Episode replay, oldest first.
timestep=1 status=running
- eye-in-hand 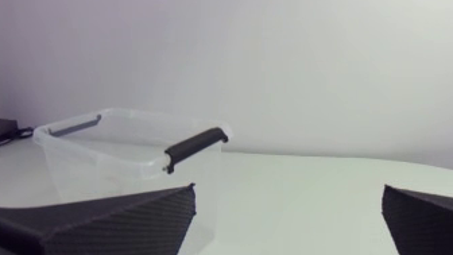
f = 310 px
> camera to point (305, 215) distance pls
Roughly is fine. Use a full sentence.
The distance from the camera to point (305, 215) is 51 centimetres.
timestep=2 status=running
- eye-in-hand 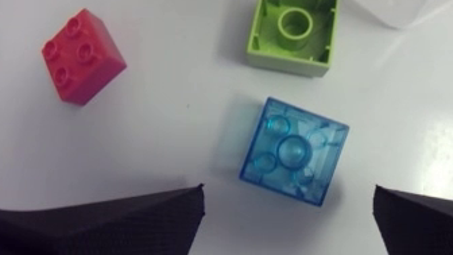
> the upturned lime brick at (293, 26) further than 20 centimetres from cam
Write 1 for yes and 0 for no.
0
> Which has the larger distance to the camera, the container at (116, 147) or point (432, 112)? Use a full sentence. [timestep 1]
Between the container at (116, 147) and point (432, 112), the one lying at greater depth is point (432, 112).
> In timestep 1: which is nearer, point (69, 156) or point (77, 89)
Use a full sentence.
Between point (69, 156) and point (77, 89), the one more in the foreground is point (69, 156).
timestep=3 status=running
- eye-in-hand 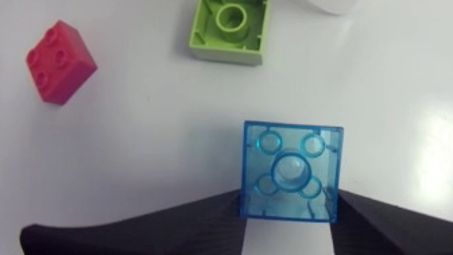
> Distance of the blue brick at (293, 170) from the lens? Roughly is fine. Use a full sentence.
The distance from the camera to the blue brick at (293, 170) is 9 centimetres.
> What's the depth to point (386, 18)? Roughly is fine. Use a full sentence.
The distance between the lens and point (386, 18) is 13 centimetres.
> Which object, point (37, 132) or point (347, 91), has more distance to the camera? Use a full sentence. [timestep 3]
For point (37, 132) versus point (347, 91), the deeper object is point (37, 132).
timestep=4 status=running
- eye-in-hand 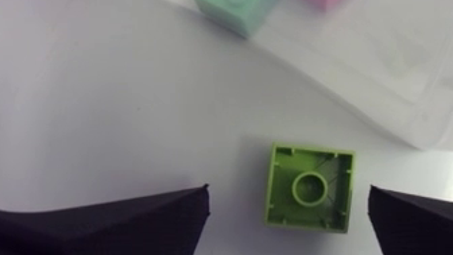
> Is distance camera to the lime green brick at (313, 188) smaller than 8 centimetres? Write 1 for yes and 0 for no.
0
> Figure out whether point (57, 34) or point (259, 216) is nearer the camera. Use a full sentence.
In the comparison between point (259, 216) and point (57, 34), the closer to the camera is point (259, 216).
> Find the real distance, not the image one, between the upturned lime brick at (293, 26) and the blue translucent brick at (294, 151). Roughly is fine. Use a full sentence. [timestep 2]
Going straight from the upturned lime brick at (293, 26) to the blue translucent brick at (294, 151) covers 5 centimetres.
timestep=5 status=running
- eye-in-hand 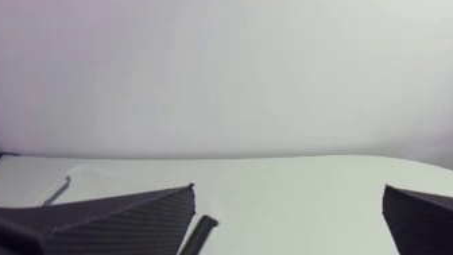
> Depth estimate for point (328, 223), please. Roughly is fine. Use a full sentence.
The estimated depth of point (328, 223) from the camera is 56 centimetres.
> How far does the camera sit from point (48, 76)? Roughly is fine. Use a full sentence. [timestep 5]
Seen from the camera, point (48, 76) lies at a depth of 76 centimetres.
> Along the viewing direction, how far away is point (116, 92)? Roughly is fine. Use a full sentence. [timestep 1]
From the lens, point (116, 92) is about 91 centimetres away.
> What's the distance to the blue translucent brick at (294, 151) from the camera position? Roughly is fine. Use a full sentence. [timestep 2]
The camera is separated from the blue translucent brick at (294, 151) by 11 centimetres.
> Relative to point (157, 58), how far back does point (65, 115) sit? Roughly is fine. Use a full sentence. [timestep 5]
The depth of point (65, 115) minus the depth of point (157, 58) comes out to 11 centimetres.
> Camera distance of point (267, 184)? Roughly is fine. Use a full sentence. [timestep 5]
The distance from the camera to point (267, 184) is 69 centimetres.
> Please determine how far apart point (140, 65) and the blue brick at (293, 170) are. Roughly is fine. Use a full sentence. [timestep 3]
From point (140, 65) to the blue brick at (293, 170) it is 10 centimetres.
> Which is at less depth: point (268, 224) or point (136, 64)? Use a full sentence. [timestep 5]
Between point (268, 224) and point (136, 64), the lens is nearest to point (268, 224).
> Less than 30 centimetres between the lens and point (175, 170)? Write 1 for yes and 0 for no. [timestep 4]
1
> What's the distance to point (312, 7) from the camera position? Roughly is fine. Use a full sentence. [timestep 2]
Looking through the camera, point (312, 7) is about 12 centimetres away.
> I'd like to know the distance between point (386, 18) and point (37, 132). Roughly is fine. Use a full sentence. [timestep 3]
The direct distance between point (386, 18) and point (37, 132) works out to 21 centimetres.
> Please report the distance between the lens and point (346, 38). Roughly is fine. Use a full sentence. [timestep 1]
The distance between the camera and point (346, 38) comes out to 70 centimetres.
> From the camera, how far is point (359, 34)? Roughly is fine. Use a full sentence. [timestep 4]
The range from the camera to point (359, 34) is 13 centimetres.
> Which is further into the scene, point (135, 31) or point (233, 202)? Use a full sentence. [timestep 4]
When point (135, 31) and point (233, 202) are compared by camera distance, the farther is point (135, 31).
